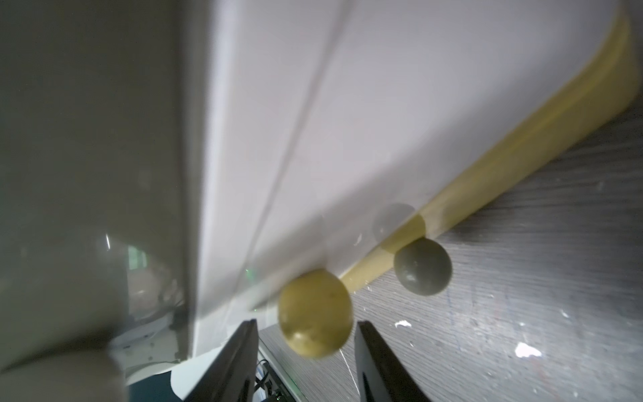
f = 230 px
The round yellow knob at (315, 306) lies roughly 0.013m from the fingertips.
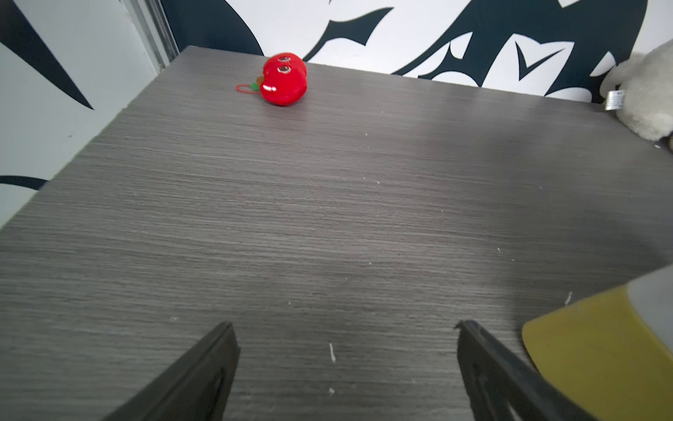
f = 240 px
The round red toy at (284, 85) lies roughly 0.266m from the fingertips.
